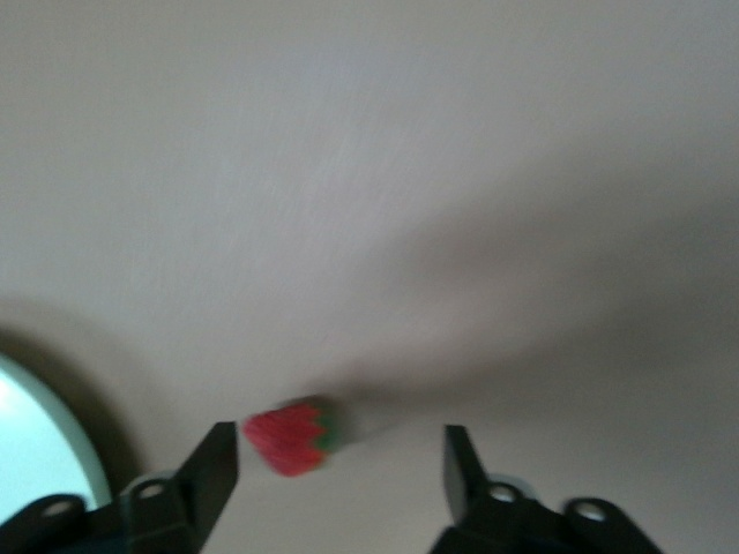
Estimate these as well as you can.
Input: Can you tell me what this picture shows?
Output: A red strawberry with a green top sits on a pale surface near two black gripper fingers, with part of a rounded light-turquoise object at the left edge and soft shadows to the right.
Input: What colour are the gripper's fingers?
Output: Black
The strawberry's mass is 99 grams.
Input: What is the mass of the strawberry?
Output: 99 grams
Input: Please tell me the depth of the small red strawberry located at x=289, y=438 as seen from the camera. Reply in plain English.
Output: The range from the camera to the small red strawberry located at x=289, y=438 is 180 mm.
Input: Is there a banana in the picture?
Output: No, there isn't.
